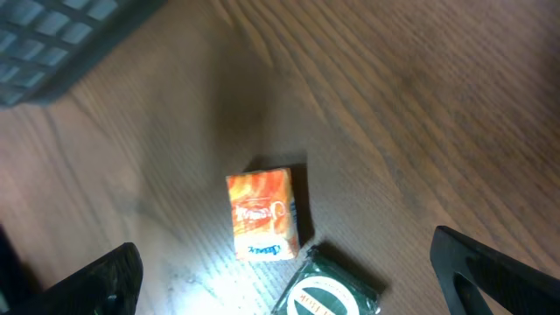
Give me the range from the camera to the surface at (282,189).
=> From the lens, the surface at (282,189) is about 23.1 centimetres away.
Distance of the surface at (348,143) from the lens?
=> Relative to the camera, the surface at (348,143) sits at a depth of 24.6 centimetres.
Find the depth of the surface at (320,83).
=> The camera sees the surface at (320,83) at a depth of 25.5 centimetres.
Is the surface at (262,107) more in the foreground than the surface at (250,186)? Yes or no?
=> no
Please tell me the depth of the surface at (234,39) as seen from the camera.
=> The surface at (234,39) lies at roughly 28.1 centimetres from the camera.
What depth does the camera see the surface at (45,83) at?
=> The surface at (45,83) lies at roughly 30.3 centimetres from the camera.
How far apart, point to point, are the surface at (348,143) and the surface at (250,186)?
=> Between the surface at (348,143) and the surface at (250,186), the distance is 9.2 centimetres.
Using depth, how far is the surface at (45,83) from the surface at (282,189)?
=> Going straight from the surface at (45,83) to the surface at (282,189) covers 28.4 centimetres.
